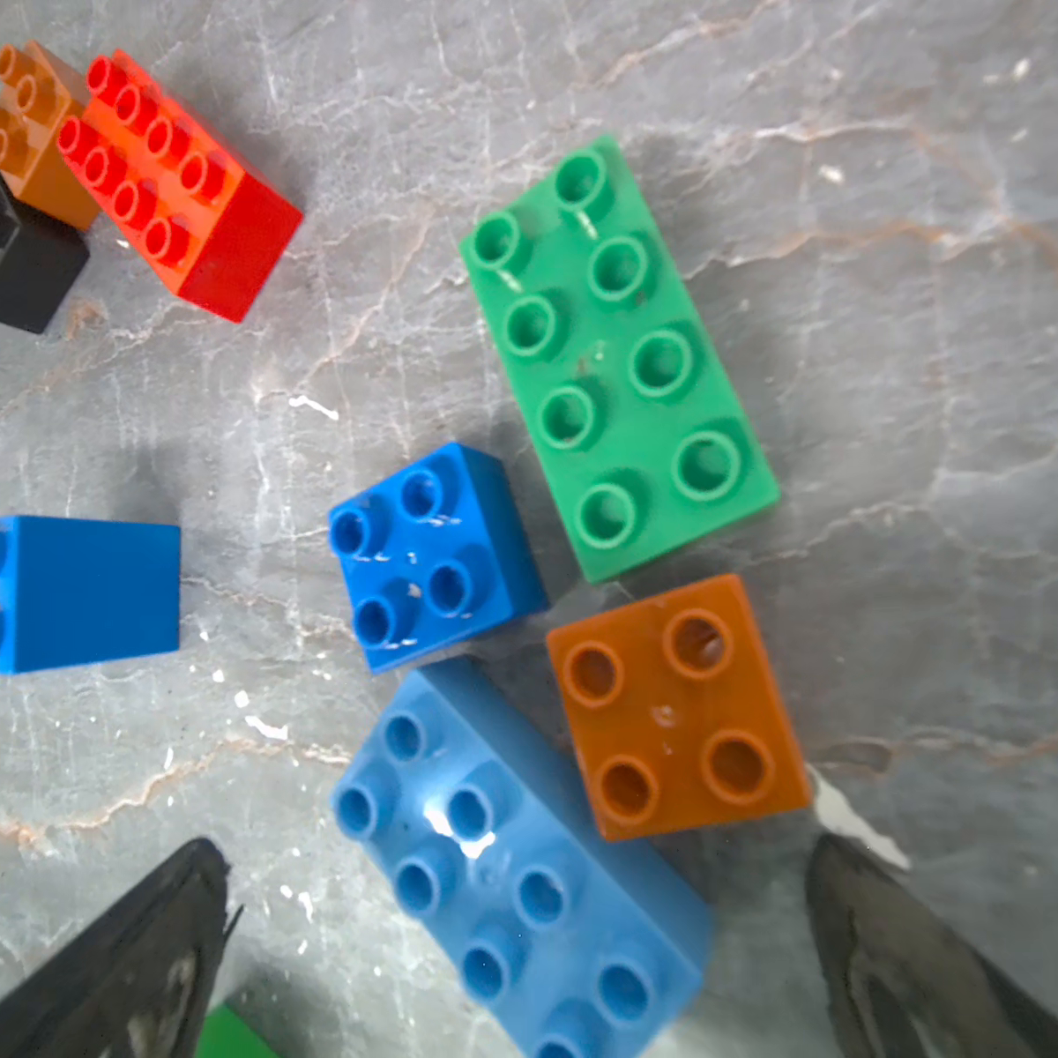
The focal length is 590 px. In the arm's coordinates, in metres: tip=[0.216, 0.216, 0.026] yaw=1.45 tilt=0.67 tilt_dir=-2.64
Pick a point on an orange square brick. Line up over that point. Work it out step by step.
Orange square brick: pixel (690, 755)
Where the gripper would land: (521, 864)
Offset right in the picture ≈ 0.027 m
Offset up in the picture ≈ 0.018 m
Picture right, in the arm's axes = (cos(yaw), sin(yaw)) = (cos(1.45), sin(1.45)) = (0.121, 0.993)
Picture up, in the arm's axes = (-sin(yaw), cos(yaw)) = (-0.993, 0.121)
Move = offset right × picture right + offset up × picture up = 0.027 × (0.121, 0.993) + 0.018 × (-0.993, 0.121) = (-0.015, 0.029) m
New position = tip + move = (0.216, 0.216) + (-0.015, 0.029) = (0.201, 0.245) m
Distance to move = √((-0.015)² + 0.029²) = 0.033 m
Already lined up (within 0.02 m)? 0.033 ≥ 0.02, so no
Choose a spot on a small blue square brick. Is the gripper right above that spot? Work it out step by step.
Small blue square brick: pixel (426, 538)
Where the gripper would land: (521, 864)
Offset right in the picture ≈ -0.021 m
Offset up in the picture ≈ 0.050 m
Picture right, in the arm's axes = (cos(yaw), sin(yaw)) = (cos(1.45), sin(1.45)) = (0.121, 0.993)
Picture up, in the arm's axes = (-sin(yaw), cos(yaw)) = (-0.993, 0.121)
Move = offset right × picture right + offset up × picture up = -0.021 × (0.121, 0.993) + 0.050 × (-0.993, 0.121) = (-0.052, -0.015) m
New position = tip + move = (0.216, 0.216) + (-0.052, -0.015) = (0.164, 0.201) m
Distance to move = √((-0.052)² + (-0.015)²) = 0.054 m
Lined up (within 0.02 m)? 0.054 ≥ 0.02, so no
